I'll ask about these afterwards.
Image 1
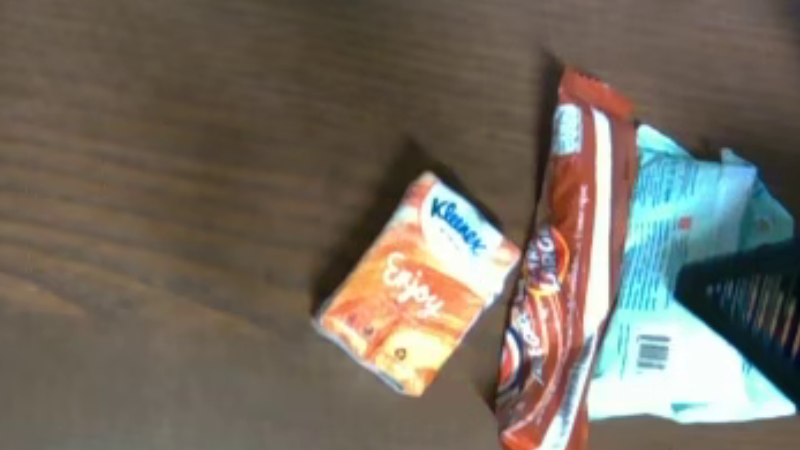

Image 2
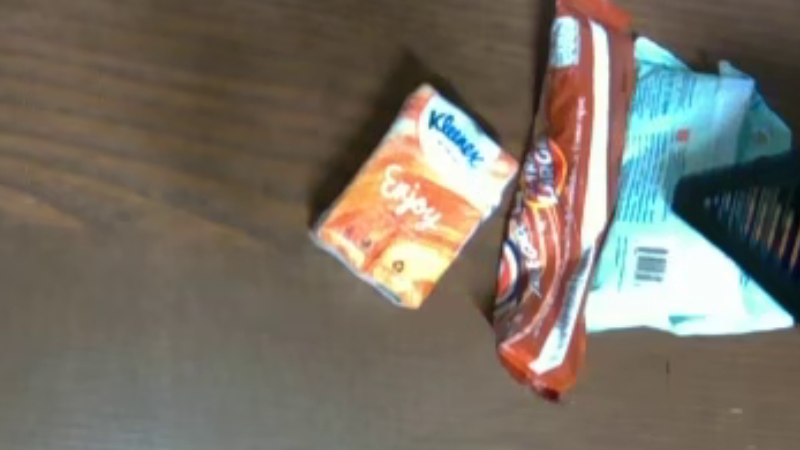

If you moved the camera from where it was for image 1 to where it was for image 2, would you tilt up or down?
down
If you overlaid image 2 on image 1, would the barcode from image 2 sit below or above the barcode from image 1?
above
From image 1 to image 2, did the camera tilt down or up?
down
